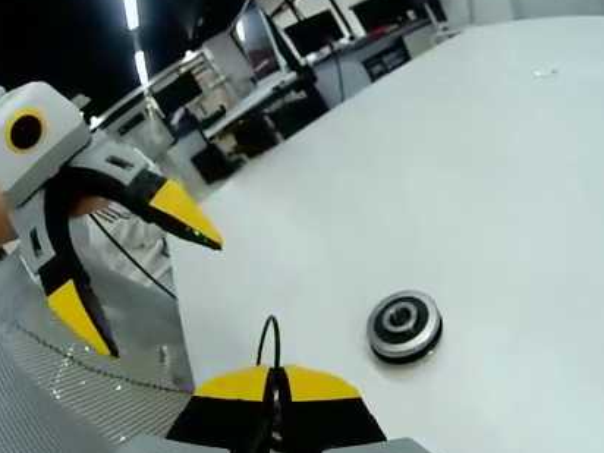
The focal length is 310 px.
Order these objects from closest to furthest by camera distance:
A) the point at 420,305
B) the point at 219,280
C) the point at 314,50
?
the point at 420,305 → the point at 219,280 → the point at 314,50

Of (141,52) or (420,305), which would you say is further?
(141,52)

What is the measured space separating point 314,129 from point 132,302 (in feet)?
1.589

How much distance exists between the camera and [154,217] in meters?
0.163

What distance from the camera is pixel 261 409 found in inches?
2.92

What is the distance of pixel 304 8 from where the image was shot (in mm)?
3386

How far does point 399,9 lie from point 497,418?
9.798 feet

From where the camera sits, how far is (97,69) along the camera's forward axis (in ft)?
9.487

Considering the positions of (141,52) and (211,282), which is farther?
(141,52)

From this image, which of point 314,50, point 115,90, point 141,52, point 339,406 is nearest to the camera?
point 339,406

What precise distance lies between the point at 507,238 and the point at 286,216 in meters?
0.250

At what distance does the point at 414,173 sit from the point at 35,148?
0.326 metres

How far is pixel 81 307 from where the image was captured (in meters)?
0.124

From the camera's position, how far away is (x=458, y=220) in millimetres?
219

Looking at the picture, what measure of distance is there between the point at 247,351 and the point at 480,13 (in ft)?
7.178

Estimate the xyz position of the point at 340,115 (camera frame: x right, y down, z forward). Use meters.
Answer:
(0.085, -0.233, 0.621)

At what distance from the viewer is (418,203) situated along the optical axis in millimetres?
263

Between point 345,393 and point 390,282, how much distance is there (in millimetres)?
134

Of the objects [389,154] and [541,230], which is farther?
[389,154]

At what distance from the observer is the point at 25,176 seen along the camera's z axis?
136 mm

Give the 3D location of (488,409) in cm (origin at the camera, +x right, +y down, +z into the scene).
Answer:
(9.0, 8.7, 10.8)

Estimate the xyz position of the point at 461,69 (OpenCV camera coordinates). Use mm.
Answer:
(324, -304, 501)

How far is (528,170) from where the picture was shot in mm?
212
